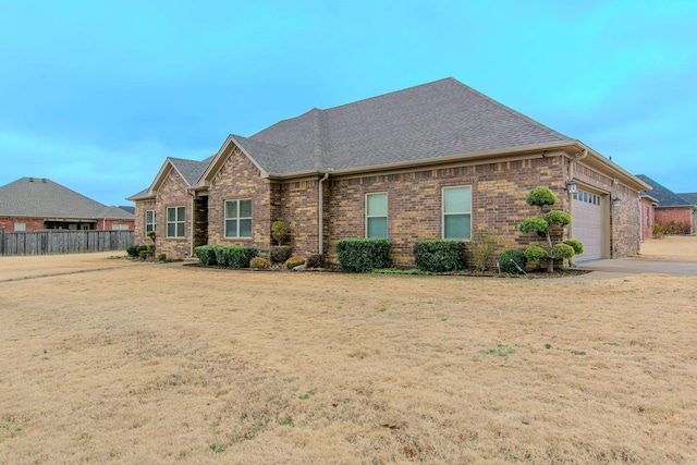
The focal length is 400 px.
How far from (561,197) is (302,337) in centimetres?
838

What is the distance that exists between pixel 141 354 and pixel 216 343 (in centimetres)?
85

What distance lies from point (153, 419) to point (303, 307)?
168 inches

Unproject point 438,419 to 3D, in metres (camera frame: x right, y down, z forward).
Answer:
(0.66, 1.38, 2.98)

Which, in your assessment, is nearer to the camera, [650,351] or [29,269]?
[650,351]

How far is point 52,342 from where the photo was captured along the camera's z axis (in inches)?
214

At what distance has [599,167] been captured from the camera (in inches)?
530

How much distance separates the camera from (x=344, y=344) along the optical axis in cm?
498

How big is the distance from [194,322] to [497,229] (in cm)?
842

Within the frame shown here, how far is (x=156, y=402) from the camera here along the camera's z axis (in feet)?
11.4

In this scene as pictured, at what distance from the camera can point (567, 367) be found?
158 inches

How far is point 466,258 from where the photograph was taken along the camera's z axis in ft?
38.7

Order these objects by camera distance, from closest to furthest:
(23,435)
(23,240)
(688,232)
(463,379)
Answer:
(23,435) → (463,379) → (23,240) → (688,232)

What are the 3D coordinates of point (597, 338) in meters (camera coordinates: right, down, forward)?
(3.04, 1.29, 4.94)

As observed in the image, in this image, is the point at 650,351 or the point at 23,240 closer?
the point at 650,351

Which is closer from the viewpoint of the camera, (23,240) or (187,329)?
(187,329)

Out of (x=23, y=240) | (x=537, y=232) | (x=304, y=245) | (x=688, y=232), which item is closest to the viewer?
(x=537, y=232)

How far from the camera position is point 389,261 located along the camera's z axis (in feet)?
43.7

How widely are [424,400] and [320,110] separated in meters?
18.2

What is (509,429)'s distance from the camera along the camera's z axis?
2805 millimetres

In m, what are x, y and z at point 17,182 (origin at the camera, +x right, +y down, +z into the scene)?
(-28.85, -4.37, 35.31)

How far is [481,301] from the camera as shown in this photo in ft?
24.1

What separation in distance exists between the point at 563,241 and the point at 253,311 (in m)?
8.20
